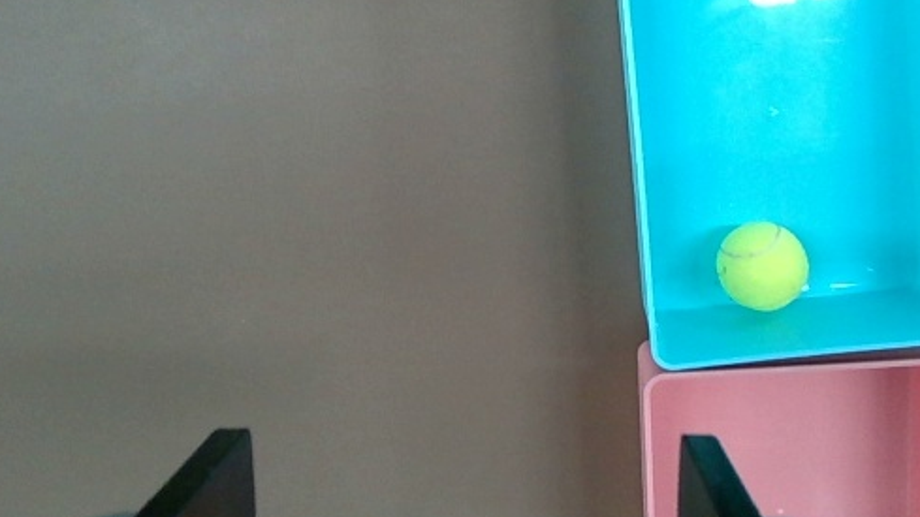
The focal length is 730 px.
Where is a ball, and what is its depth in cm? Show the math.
Location: (761, 264)
Edge pixels: (715, 266), (808, 266)
Span in the image = 808 − 715 = 93 px
Real span ≈ 6.8 cm
Distance from the camera = focal length × real span ÷ span in the image = 730 × 6.8 ÷ 93 = 53.4 cm
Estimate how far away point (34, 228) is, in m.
0.59
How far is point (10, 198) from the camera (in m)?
0.59
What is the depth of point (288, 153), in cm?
58.4
